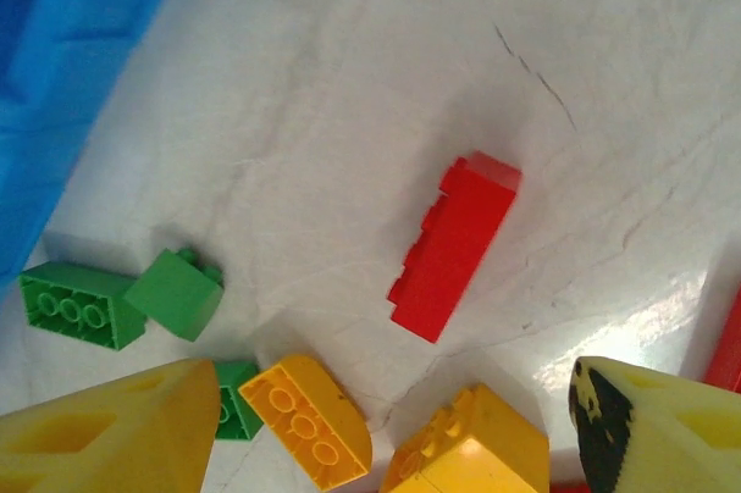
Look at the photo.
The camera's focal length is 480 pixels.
fingers to the red lego at (x=454, y=245) forward along the tool axis = 7.0 cm
fingers to the yellow lego at (x=470, y=444) forward along the tool axis = 5.3 cm
the red lego at (x=454, y=245) lateral displacement from the fingertips = Right 2.1 cm
the yellow lego at (x=470, y=444) up/down from approach axis (gripper frame) = Down 8.8 cm
